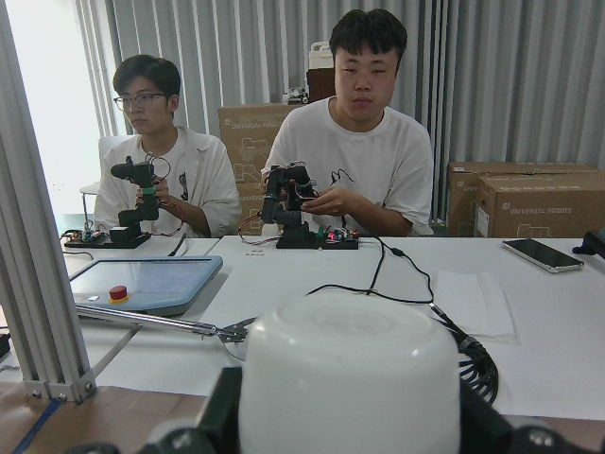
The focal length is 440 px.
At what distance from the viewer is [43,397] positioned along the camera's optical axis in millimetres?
462

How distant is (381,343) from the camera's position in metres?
0.112

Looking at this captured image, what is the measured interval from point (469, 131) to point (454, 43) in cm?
61.7

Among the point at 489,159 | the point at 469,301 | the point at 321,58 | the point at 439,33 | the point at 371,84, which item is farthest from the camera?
the point at 489,159

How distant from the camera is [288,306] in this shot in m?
0.134

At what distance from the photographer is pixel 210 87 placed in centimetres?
320.3

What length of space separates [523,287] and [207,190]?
41.49 inches

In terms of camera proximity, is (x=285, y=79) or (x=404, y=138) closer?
(x=404, y=138)

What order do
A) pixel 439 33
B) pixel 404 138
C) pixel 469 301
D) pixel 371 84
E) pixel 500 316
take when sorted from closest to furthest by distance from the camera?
pixel 500 316, pixel 469 301, pixel 371 84, pixel 404 138, pixel 439 33

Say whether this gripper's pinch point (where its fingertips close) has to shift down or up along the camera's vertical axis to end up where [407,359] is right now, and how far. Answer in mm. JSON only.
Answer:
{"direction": "up", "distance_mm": 25}

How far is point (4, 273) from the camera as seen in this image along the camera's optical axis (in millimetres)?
420

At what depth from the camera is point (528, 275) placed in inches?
34.25

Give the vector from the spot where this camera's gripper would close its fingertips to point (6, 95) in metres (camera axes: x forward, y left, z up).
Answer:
(0.204, 0.260, 0.168)

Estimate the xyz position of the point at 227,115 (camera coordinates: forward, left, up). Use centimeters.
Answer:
(281.0, 49.3, 71.0)

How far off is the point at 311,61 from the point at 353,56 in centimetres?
174.2

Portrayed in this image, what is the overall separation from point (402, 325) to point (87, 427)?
0.424 m

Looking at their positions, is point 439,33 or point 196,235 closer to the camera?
point 196,235

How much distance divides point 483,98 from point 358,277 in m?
2.656

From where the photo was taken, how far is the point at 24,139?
0.380 m

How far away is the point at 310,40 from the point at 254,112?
2.312 feet

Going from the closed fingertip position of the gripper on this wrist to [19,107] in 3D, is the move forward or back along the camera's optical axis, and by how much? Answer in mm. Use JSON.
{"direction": "forward", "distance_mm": 214}

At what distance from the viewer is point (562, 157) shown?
10.200ft

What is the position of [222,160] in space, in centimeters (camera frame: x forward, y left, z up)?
(156.8, 29.2, 23.8)

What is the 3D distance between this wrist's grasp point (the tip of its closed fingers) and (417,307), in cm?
64.3

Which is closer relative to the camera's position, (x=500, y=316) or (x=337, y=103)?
(x=500, y=316)

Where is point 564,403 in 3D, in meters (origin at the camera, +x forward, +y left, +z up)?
(0.539, -0.321, -0.218)

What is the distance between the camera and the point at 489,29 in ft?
9.623
